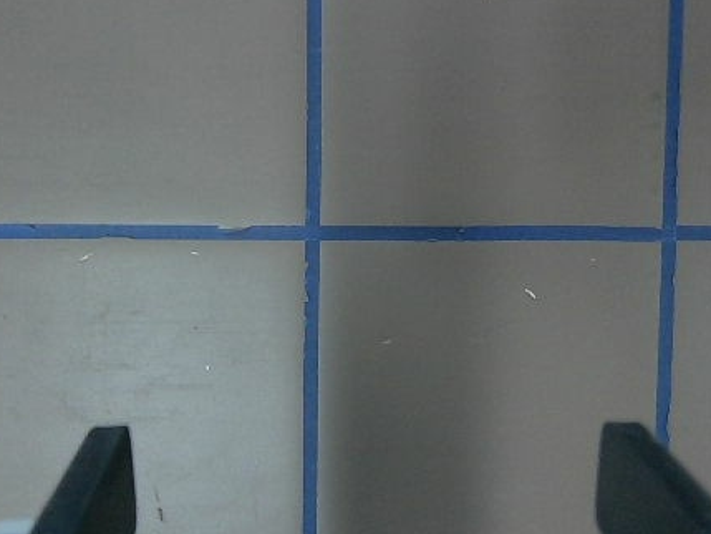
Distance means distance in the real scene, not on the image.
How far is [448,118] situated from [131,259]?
232mm

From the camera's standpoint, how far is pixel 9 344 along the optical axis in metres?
0.513

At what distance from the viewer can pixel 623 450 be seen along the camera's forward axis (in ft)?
0.445

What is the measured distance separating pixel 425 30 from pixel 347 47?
5.3cm

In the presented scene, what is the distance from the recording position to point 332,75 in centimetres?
51.4

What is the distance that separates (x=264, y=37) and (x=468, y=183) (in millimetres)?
167

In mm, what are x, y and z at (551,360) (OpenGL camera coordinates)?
(132, -63, -536)

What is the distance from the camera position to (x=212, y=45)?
1.666 ft

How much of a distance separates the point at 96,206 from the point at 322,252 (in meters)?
0.155

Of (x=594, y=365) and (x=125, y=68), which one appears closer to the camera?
(x=125, y=68)

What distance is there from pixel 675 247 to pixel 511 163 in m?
0.125

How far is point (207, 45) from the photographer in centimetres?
50.8

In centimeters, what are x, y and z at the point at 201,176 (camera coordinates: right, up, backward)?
(-10.3, 6.1, -51.4)

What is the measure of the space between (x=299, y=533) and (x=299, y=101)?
29.3cm

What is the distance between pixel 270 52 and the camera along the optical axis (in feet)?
1.675

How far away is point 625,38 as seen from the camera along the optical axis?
0.524 m

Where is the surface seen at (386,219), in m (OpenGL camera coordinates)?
(0.021, 0.032, -0.523)

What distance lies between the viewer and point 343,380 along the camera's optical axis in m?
0.529

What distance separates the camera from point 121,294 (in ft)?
1.692
